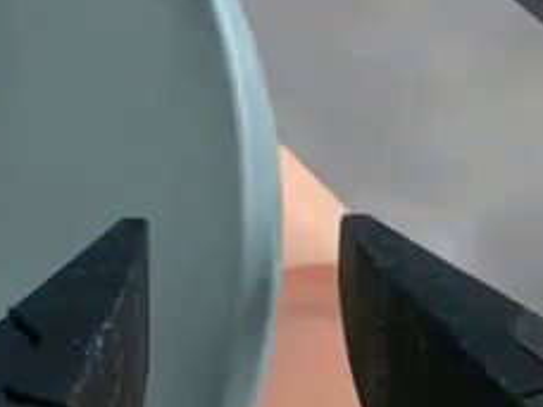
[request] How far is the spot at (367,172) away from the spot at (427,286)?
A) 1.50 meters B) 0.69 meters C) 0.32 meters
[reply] A)
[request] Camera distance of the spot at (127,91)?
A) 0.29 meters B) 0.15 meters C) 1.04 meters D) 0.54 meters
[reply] B)
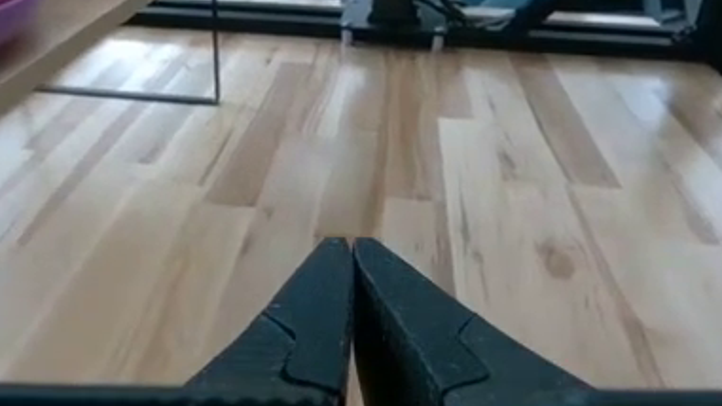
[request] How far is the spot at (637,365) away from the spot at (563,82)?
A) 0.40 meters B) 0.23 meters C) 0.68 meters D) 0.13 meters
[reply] A)
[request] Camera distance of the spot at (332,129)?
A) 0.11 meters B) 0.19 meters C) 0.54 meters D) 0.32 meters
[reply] C)
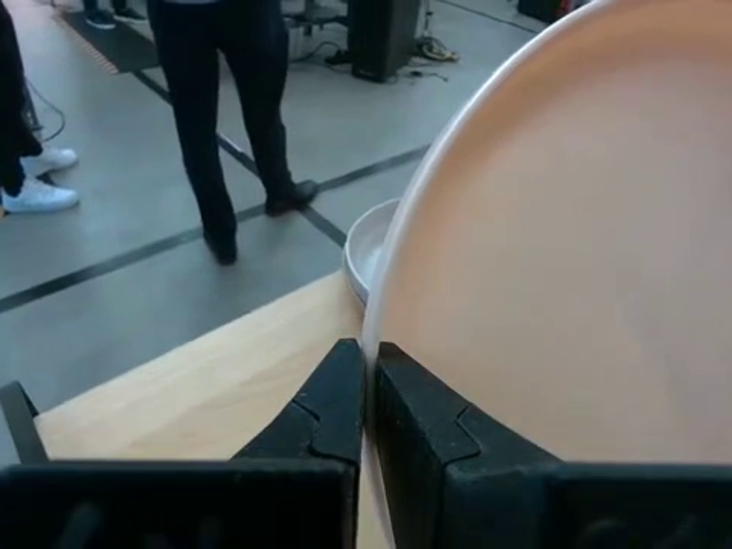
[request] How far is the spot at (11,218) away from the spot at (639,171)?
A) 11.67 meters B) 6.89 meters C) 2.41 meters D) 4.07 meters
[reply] C)
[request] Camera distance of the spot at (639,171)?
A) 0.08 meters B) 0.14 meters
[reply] B)
